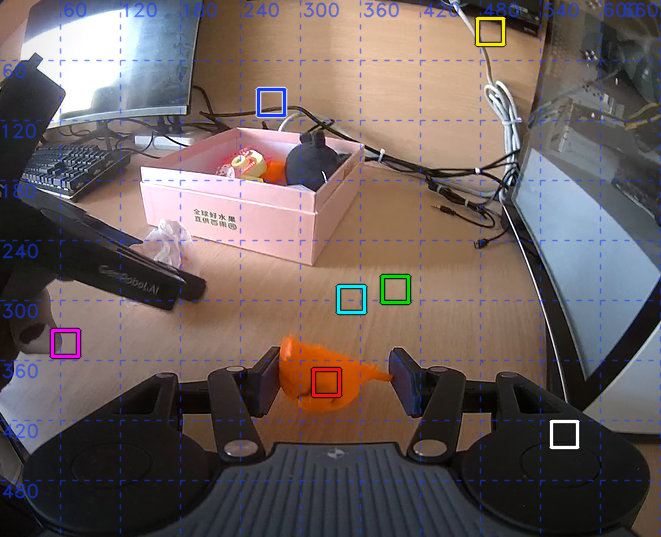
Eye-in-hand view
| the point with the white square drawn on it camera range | 5.0 centimetres. |
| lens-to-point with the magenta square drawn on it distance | 17.7 centimetres. |
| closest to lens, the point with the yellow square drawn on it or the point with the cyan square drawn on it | The point with the cyan square drawn on it. |
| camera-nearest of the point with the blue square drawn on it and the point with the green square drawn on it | The point with the green square drawn on it. |
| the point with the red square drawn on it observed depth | 11.5 centimetres. |
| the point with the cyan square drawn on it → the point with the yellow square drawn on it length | 45.9 centimetres. |
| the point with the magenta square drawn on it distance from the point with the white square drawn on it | 28.5 centimetres. |
